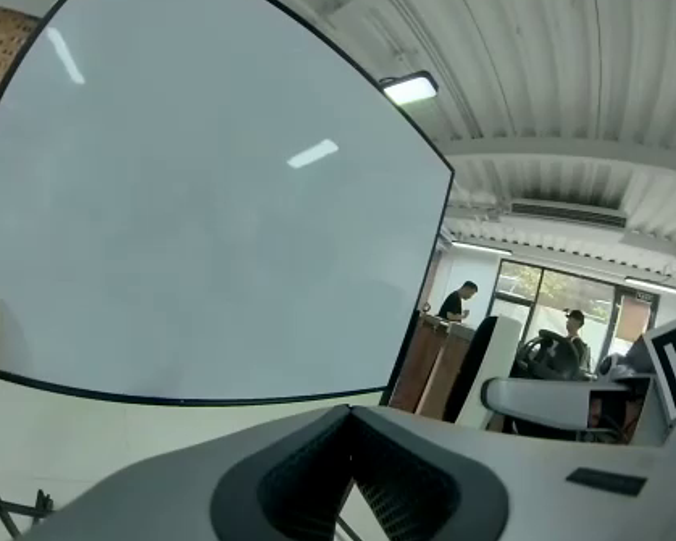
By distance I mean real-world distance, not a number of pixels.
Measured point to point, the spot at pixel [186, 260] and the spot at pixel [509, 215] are 357.0 cm apart.
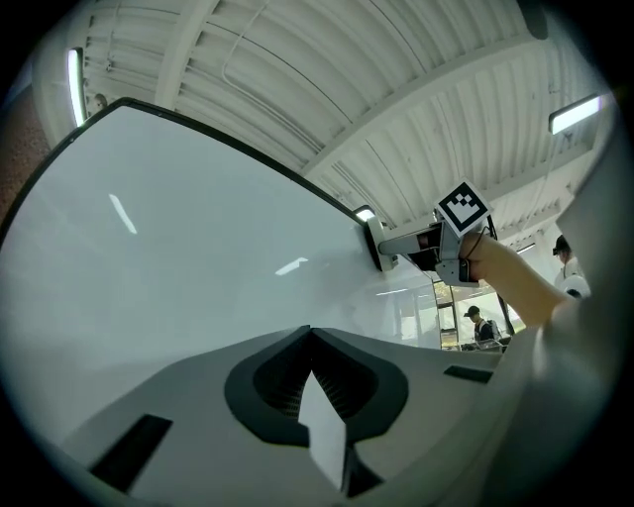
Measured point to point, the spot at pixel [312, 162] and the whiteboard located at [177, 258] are 153.8 cm apart.
